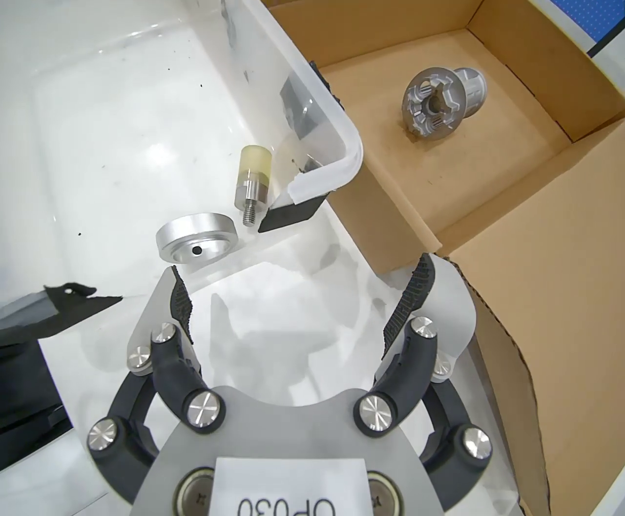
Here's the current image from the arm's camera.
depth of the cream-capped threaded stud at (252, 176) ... 174mm
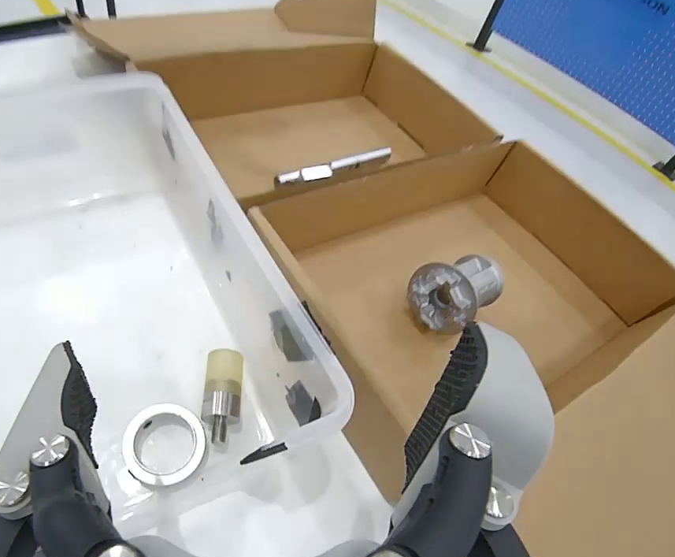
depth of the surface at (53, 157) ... 280mm
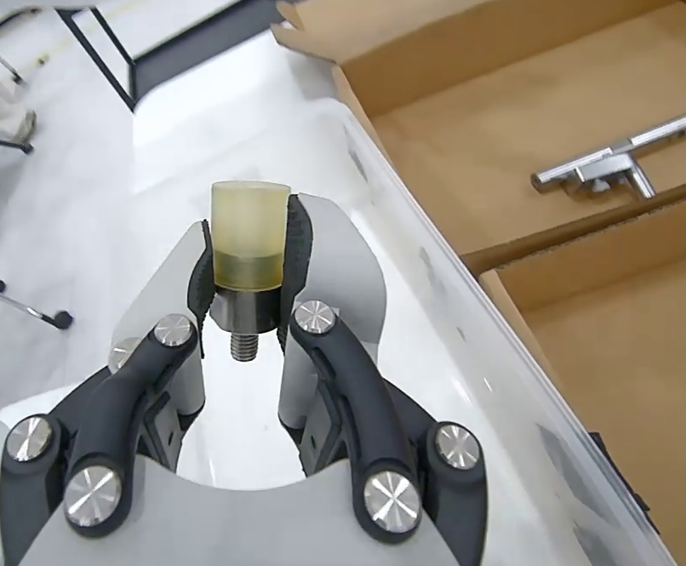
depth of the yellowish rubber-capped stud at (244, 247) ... 109mm
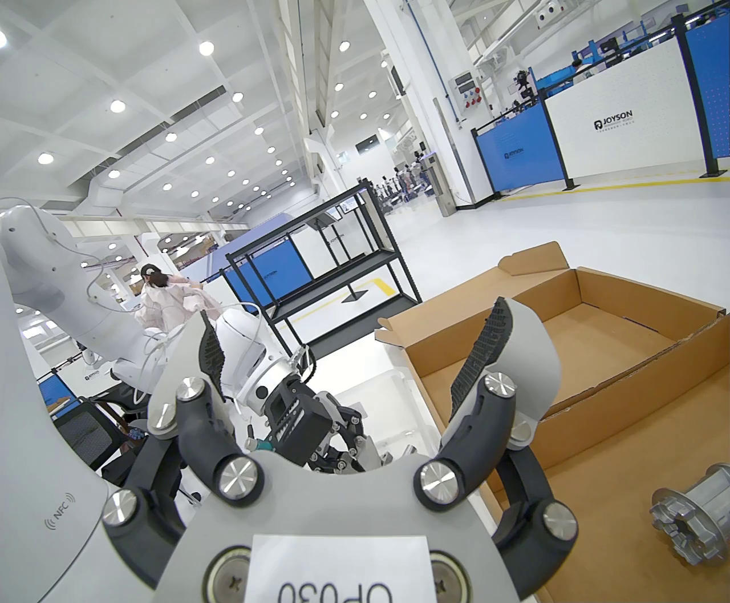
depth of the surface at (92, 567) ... 234mm
